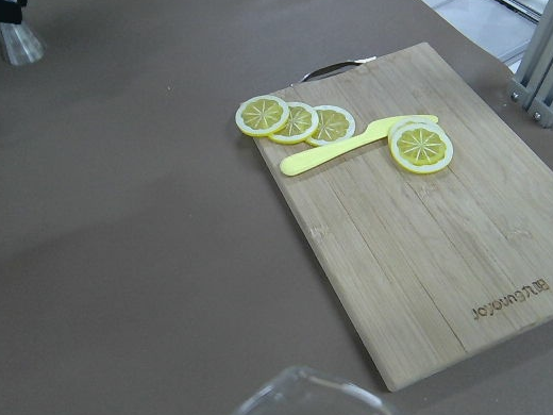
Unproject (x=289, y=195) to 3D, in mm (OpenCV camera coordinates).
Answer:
(13, -12, 467)

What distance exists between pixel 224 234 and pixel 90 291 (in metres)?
0.13

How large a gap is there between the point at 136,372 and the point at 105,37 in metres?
0.46

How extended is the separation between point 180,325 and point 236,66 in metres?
0.33

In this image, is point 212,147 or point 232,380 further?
point 212,147

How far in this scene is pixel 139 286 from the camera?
43.5 centimetres

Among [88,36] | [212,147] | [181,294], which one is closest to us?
[181,294]

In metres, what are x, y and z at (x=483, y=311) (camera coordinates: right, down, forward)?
(0.163, 0.082, 0.394)

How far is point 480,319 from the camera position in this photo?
390mm

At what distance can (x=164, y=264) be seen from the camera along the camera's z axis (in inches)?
17.63

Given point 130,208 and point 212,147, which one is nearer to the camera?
point 130,208

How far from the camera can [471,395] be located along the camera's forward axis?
0.37 meters

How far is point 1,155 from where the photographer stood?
53.1 cm

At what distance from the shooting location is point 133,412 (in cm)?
37.5

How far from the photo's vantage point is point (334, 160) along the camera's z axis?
488 millimetres

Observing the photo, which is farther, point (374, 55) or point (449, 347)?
point (374, 55)

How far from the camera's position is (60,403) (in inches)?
14.94

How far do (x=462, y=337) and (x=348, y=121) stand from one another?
9.37 inches

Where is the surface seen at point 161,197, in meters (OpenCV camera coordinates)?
(-0.116, -0.010, 0.491)

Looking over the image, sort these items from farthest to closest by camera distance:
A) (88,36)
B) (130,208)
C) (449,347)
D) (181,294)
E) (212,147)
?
(88,36), (212,147), (130,208), (181,294), (449,347)

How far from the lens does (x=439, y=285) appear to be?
0.41m

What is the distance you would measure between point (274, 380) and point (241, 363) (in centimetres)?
3.0

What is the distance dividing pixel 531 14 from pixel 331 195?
21.93 inches
